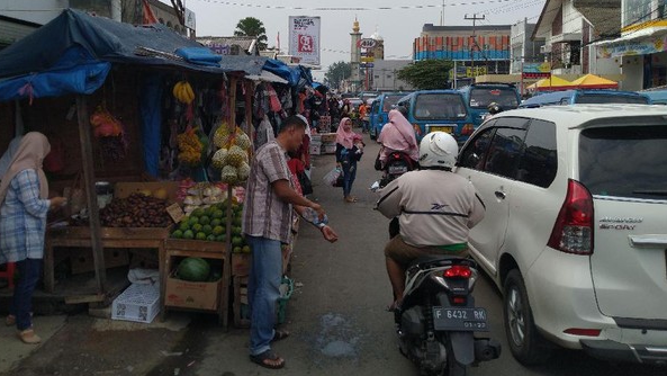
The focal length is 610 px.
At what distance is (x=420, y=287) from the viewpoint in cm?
400

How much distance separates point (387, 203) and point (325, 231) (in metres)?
0.58

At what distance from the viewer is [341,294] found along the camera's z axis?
615 cm

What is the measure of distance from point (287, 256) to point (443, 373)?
2252mm

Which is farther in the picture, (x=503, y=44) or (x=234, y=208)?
(x=503, y=44)

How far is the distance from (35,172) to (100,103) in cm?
200

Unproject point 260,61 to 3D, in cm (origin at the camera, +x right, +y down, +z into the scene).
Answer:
(-104, -179, 857)

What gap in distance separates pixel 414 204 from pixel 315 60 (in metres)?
25.9

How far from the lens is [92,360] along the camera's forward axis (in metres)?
4.53

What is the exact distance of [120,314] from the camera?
5284 millimetres

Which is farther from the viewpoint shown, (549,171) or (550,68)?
(550,68)

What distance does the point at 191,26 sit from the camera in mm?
20435

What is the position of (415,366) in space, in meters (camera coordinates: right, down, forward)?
(0.59, 1.29, 4.43)

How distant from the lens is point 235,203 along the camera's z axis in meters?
5.94

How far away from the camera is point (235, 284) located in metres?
5.14

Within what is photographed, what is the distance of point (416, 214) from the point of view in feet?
13.5

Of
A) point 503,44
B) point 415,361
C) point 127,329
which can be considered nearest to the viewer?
point 415,361

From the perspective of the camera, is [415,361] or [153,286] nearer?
[415,361]

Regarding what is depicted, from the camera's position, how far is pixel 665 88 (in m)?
22.8

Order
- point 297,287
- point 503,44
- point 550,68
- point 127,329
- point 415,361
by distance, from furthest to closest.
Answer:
point 503,44 → point 550,68 → point 297,287 → point 127,329 → point 415,361

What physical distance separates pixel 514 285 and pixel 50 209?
3651mm

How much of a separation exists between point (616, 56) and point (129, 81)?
31.5 m

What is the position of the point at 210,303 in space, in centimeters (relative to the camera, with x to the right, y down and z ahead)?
(-104, 97, 510)
